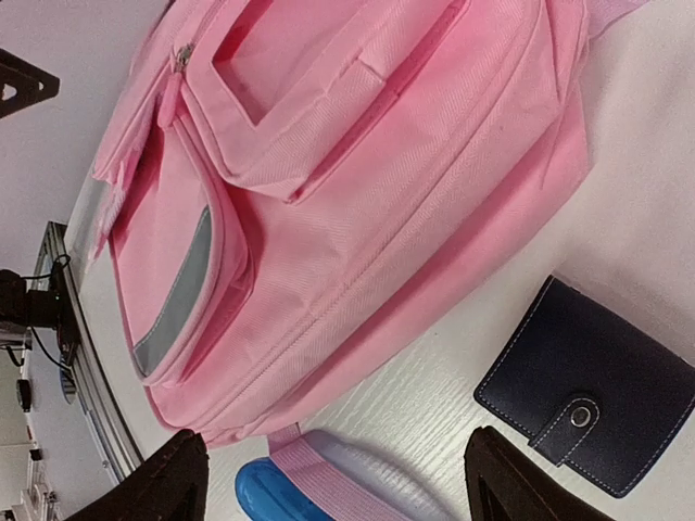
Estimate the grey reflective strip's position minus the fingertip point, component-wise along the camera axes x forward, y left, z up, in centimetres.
(6.6, 9.0, 1.0)
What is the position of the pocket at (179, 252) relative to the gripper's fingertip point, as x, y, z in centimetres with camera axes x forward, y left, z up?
(6.2, 7.3, 5.5)
